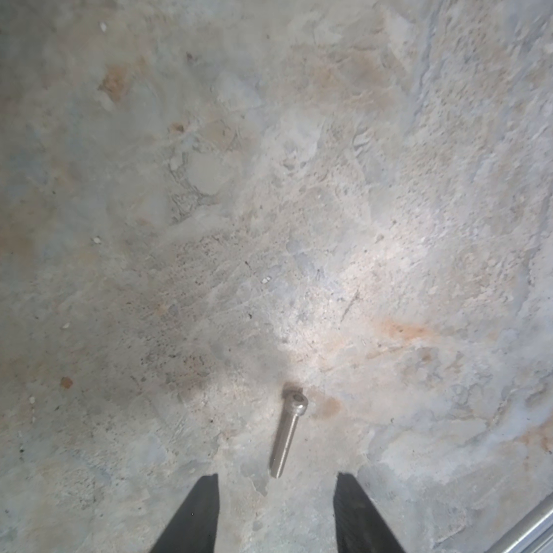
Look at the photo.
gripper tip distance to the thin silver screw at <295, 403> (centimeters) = 3
